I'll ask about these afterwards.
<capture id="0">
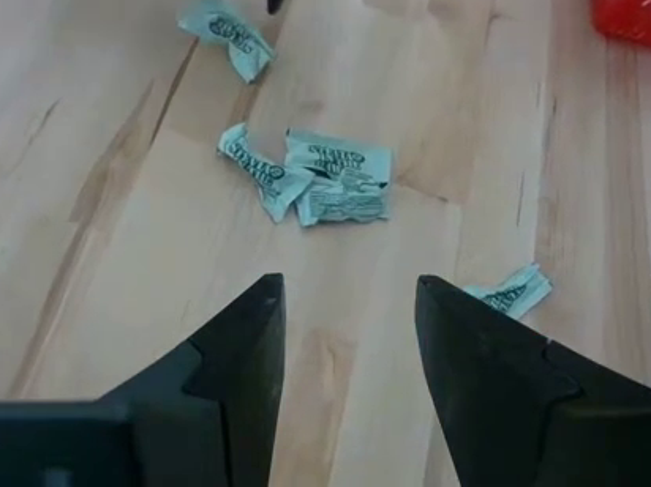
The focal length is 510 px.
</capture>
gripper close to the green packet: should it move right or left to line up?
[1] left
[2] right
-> 1
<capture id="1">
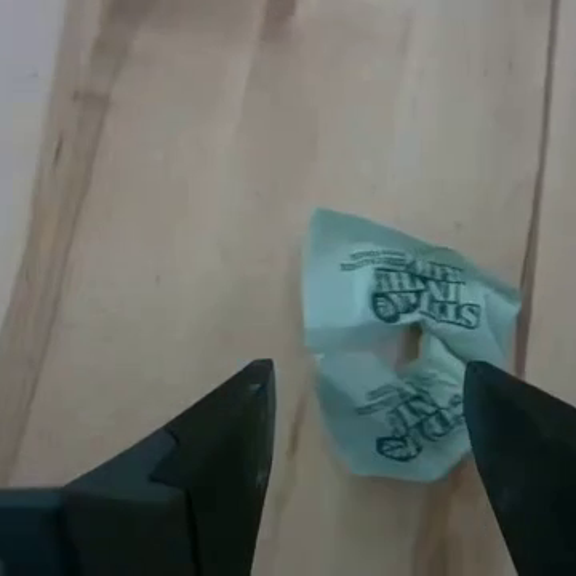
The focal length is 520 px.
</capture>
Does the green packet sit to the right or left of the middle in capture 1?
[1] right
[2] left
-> 1
